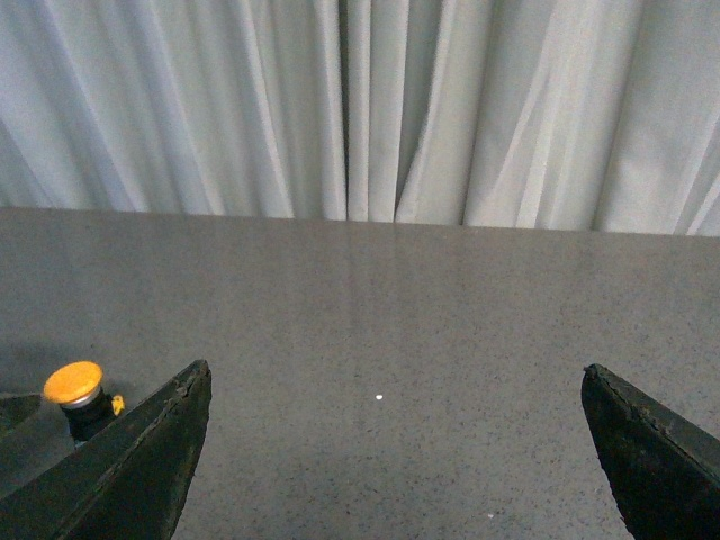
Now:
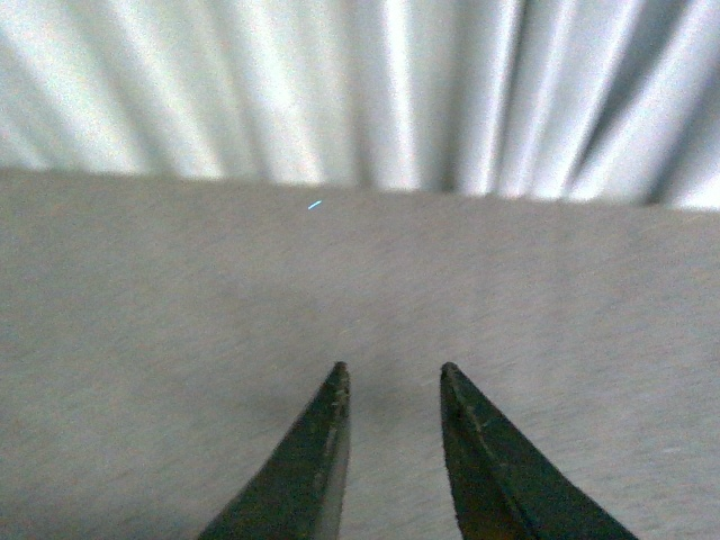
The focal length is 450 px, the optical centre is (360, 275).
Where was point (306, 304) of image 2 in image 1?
[191, 282]
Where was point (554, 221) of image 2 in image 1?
[385, 238]
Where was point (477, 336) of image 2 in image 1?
[310, 299]
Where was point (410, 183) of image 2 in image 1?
[288, 215]
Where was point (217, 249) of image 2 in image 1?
[130, 252]
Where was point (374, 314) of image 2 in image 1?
[239, 287]
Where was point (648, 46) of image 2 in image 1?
[420, 117]
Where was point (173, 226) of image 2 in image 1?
[98, 239]
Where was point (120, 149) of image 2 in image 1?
[67, 186]
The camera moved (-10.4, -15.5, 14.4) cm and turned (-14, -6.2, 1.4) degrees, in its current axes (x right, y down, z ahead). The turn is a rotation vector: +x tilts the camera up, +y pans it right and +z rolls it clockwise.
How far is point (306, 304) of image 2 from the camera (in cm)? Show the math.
Same point in image 1: (191, 282)
Lens distortion: small
With the camera's turn undone = (191, 282) rotated by (14, 6.2, -1.4) degrees = (240, 175)
Shift in y = 175 - 304 = -129 px
Pixels from centre = 175 - 275 = -100 px
Depth = (focal length * move down - pixels from centre * move ahead) / shift = (450 * (-15.5) - (-100) * 14.4) / (-129) = (-6975 - (-1440)) / (-129) = -5535 / (-129) = 42.9 cm
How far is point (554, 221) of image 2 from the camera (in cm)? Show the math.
Same point in image 1: (385, 238)
Lens distortion: small
With the camera's turn undone = (385, 238) rotated by (14, 6.2, -1.4) degrees = (435, 120)
Shift in x = 435 - 554 = -119 px
Pixels from centre = 435 - 360 = 75 px
Depth = (focal length * move right - pixels from centre * move ahead) / shift = (450 * (-10.4) - 75 * 14.4) / (-119) = (-4680 - 1080) / (-119) = -5760 / (-119) = 48.4 cm
